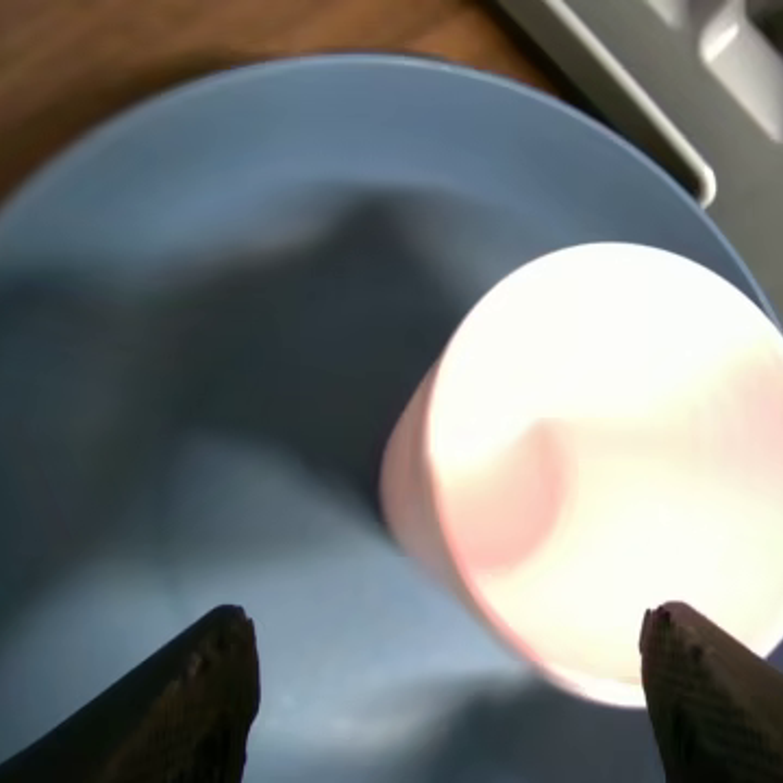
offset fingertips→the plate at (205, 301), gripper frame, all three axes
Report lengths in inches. Go 2.4 inches left, 0.6 inches up and 3.9 inches forward.
